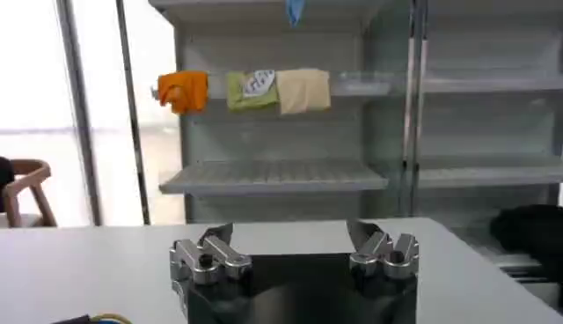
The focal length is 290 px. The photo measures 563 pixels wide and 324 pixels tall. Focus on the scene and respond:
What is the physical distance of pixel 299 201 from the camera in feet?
4.950

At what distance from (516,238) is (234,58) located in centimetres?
149.8

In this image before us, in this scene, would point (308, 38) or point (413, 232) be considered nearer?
point (413, 232)

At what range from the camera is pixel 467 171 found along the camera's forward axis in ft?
4.058

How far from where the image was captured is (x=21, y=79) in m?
1.701

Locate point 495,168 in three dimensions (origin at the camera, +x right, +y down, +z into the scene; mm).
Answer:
(927, 4, 1269)

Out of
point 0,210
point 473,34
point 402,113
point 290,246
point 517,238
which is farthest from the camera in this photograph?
point 0,210

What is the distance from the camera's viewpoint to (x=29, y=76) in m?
1.696

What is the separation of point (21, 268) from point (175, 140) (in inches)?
50.98

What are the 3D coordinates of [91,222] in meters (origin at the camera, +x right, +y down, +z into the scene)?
(-1.241, 0.349, 1.847)

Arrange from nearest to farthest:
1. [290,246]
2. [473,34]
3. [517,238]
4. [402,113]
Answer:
1. [290,246]
2. [402,113]
3. [517,238]
4. [473,34]

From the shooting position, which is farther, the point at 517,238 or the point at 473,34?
the point at 473,34

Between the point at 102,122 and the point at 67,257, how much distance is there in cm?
148.8

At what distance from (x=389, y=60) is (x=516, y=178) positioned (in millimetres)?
690

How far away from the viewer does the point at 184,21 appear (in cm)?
132.5

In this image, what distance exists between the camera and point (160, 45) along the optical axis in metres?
1.595

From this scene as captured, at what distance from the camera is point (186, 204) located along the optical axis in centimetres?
151.9

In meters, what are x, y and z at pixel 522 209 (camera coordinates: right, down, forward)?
(1.090, 0.193, 1.319)

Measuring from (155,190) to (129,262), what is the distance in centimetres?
90.8

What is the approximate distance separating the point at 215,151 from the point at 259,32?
623 mm

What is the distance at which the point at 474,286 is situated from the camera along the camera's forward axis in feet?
1.257

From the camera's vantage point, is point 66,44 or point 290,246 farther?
point 66,44

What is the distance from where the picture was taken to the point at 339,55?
142.0cm
